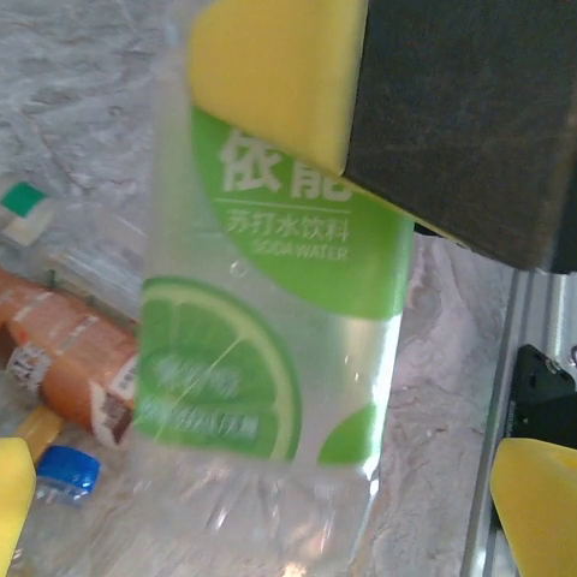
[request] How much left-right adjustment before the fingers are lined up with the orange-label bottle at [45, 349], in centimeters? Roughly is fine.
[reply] 11 cm left
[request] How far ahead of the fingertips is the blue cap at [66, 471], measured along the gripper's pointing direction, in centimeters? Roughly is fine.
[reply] About 10 cm
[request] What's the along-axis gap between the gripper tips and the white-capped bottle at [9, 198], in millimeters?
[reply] About 212 mm
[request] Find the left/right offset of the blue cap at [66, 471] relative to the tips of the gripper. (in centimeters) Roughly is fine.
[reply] 10 cm left
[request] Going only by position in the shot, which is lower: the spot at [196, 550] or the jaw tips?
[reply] The spot at [196, 550]
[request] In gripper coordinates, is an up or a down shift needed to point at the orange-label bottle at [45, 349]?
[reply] Down
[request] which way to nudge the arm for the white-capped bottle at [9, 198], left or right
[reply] Left
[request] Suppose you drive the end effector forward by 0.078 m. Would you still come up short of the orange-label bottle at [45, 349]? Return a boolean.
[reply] True
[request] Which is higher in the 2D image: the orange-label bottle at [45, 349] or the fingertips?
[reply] The orange-label bottle at [45, 349]
